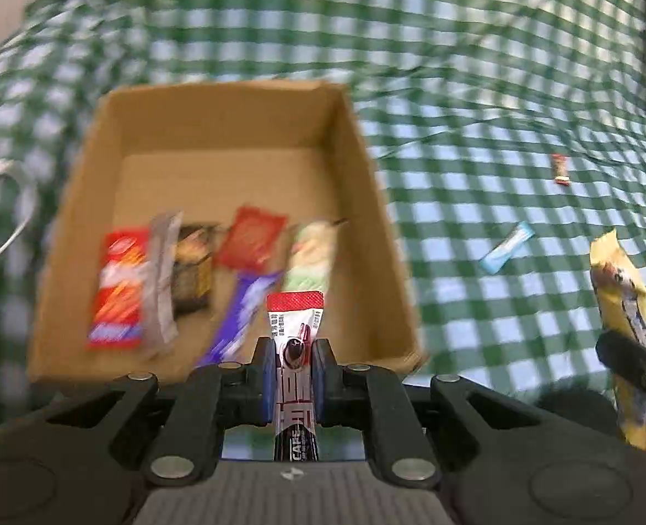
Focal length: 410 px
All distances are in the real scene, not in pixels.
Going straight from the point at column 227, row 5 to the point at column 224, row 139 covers 0.27 metres.
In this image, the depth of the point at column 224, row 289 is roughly 0.39 metres.
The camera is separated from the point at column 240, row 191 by 0.47 metres.
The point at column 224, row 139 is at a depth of 0.49 metres.
